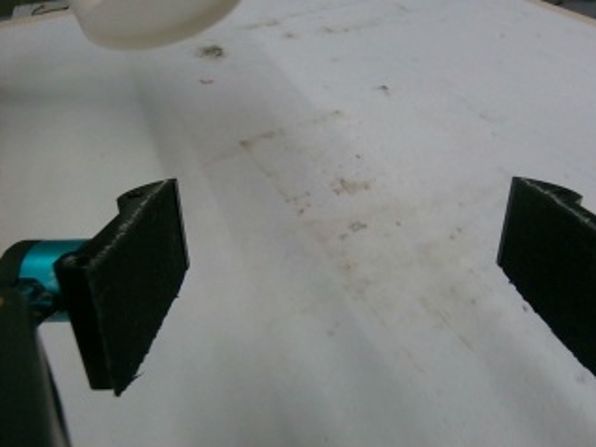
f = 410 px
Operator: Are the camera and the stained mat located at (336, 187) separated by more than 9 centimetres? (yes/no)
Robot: yes
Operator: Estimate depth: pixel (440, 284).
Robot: 17.9 centimetres
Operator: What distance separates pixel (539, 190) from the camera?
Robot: 8.8 centimetres
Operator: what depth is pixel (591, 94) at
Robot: 28.6 centimetres
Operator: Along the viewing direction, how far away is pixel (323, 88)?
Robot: 30.4 centimetres
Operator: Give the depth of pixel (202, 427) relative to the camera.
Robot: 14.2 centimetres
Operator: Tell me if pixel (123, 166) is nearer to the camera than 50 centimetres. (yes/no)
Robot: yes
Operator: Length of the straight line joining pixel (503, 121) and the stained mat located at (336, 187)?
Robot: 13.1 centimetres
